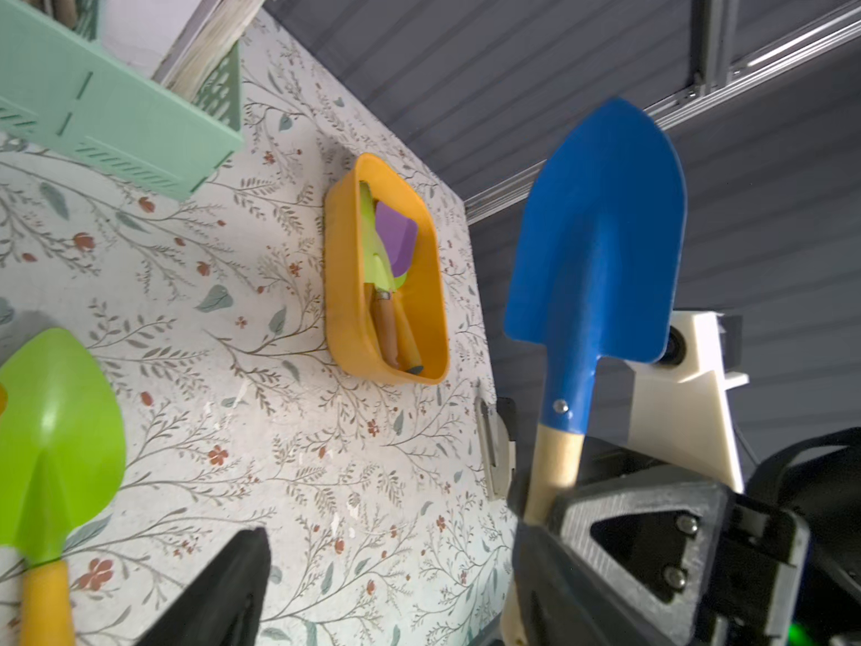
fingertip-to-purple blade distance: 43 centimeters.
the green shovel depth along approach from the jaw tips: 9 centimeters.
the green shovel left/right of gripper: Left.
